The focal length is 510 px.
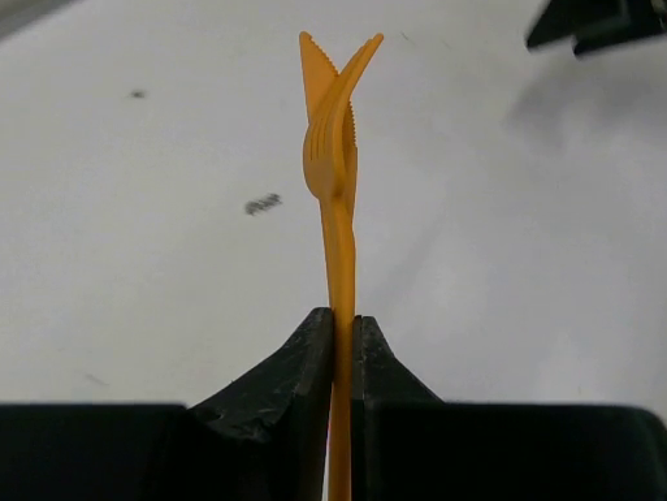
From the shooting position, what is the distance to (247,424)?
0.228 feet

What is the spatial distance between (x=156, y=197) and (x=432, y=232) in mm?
220

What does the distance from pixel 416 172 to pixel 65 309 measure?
0.290m

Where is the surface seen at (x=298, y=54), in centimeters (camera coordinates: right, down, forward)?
(-3.5, -19.6, 51.8)

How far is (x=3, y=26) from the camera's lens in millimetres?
512

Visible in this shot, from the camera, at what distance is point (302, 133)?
1.505 ft

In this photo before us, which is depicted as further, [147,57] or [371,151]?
[147,57]

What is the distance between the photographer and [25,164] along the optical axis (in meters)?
0.421

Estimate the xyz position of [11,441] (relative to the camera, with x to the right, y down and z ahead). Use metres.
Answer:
(-0.021, 0.012, 0.033)

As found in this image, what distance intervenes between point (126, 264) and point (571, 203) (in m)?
0.365

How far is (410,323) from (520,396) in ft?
0.296

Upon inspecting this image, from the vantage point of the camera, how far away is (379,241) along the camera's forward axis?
15.78 inches

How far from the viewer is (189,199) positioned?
412mm

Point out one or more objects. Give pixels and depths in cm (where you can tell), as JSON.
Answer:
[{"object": "thin orange plastic fork", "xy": [333, 167], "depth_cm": 14.0}, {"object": "knife", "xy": [315, 63]}]

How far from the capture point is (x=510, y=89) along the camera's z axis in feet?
1.682

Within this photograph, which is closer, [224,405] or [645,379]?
[224,405]

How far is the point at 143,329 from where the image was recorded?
0.350 metres

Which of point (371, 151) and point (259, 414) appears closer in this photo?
point (259, 414)
